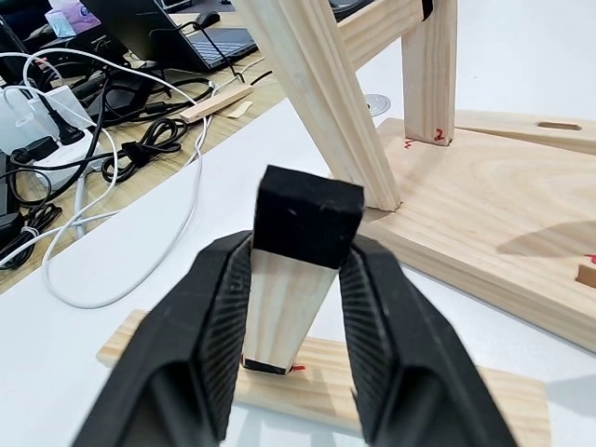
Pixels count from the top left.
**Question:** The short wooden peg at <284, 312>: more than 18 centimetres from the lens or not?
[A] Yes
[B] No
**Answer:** [B]

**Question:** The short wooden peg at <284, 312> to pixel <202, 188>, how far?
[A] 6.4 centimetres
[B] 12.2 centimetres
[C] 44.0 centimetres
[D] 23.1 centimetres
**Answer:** [D]

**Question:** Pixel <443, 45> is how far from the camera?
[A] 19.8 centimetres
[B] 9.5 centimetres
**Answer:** [A]

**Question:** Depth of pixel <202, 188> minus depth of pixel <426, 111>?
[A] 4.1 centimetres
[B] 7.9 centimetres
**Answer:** [B]

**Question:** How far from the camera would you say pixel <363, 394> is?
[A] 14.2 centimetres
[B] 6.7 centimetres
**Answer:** [B]

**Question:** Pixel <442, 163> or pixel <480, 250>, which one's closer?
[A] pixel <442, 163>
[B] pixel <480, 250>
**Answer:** [B]

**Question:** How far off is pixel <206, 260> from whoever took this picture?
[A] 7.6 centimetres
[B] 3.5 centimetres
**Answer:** [A]

